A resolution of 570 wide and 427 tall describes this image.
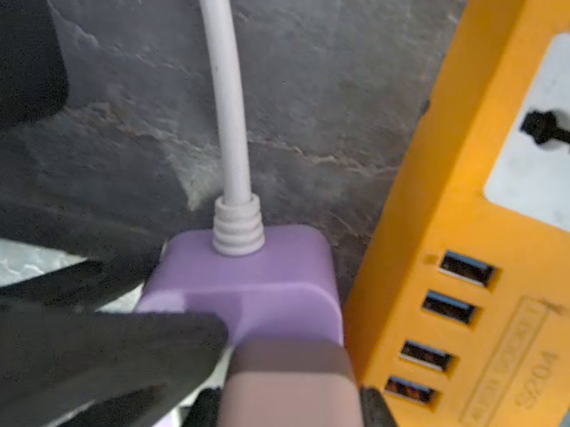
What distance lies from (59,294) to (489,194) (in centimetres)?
9.7

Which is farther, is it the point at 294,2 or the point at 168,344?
the point at 294,2

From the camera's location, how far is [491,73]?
86 millimetres

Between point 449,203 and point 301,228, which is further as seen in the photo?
point 301,228

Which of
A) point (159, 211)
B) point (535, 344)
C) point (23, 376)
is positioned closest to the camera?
point (23, 376)

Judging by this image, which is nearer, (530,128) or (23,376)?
(23,376)

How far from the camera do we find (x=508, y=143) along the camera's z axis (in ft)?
0.292

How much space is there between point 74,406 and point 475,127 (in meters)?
0.083

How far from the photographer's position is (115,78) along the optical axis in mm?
115

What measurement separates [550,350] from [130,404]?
0.091 metres

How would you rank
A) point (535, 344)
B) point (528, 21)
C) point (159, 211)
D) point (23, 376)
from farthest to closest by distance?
point (159, 211) → point (535, 344) → point (528, 21) → point (23, 376)

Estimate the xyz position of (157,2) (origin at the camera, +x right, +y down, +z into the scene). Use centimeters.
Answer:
(-3.2, -5.0, 10.8)

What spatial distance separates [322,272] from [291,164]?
0.031 metres

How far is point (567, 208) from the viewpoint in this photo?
0.094 m

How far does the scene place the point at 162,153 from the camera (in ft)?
0.398

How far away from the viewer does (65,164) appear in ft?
0.402

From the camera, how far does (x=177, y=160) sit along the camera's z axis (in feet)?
0.401

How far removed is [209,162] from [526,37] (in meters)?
0.080

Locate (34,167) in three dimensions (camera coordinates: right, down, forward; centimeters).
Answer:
(-7.0, -1.2, 12.3)

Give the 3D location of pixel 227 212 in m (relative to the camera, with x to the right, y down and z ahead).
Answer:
(-0.014, -0.001, 0.110)

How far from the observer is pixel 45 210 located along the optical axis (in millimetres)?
89

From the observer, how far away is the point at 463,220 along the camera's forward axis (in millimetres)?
95
